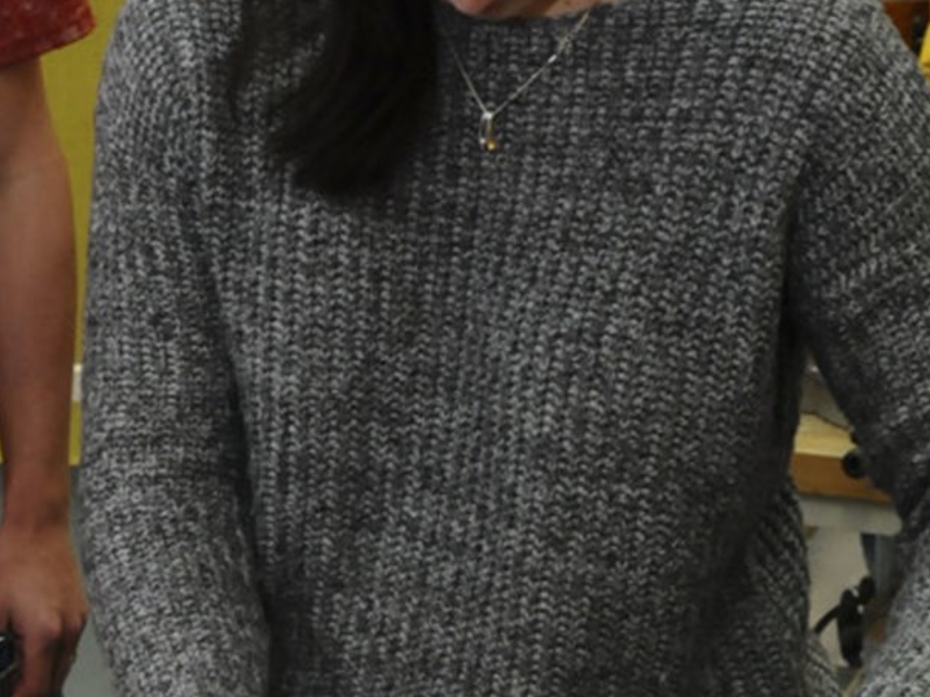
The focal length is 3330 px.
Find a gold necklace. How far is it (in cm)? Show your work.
Position in the image: (519, 87)
Endpoints: (479, 108), (593, 14)
Size in pixels = √((593 − 479)² + (108 − 14)²) = 148 px
True size ≈ 8.0 cm
Distance = focal length × true size ÷ size in pixels = 3330 × 8.0 ÷ 148 = 180.0 cm
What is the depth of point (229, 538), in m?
1.87
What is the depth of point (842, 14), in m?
1.75
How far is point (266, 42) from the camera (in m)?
1.82
